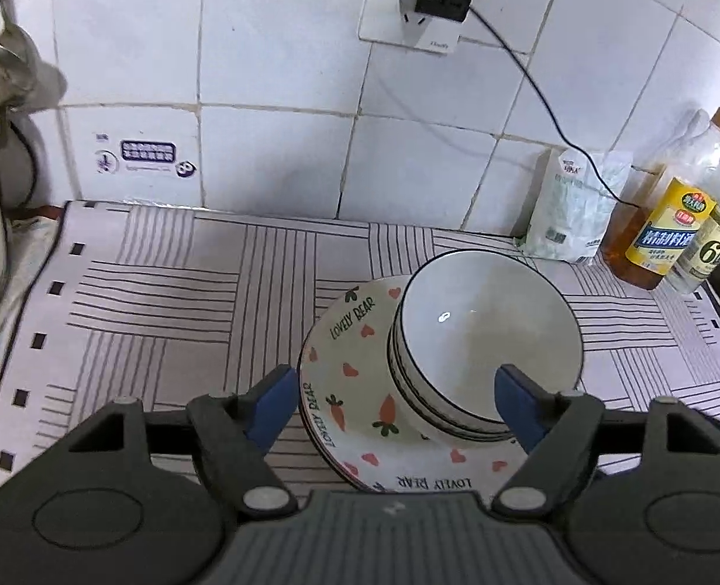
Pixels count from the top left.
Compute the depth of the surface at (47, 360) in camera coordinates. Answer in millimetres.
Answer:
~284 millimetres
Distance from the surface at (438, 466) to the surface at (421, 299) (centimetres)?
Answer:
~11.2 centimetres
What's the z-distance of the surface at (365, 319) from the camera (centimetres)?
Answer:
~33.8 centimetres
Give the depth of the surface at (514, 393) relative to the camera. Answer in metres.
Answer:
~0.111 metres
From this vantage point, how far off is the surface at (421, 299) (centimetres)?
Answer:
~25.3 centimetres
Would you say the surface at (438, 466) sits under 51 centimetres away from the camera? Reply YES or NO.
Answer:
YES
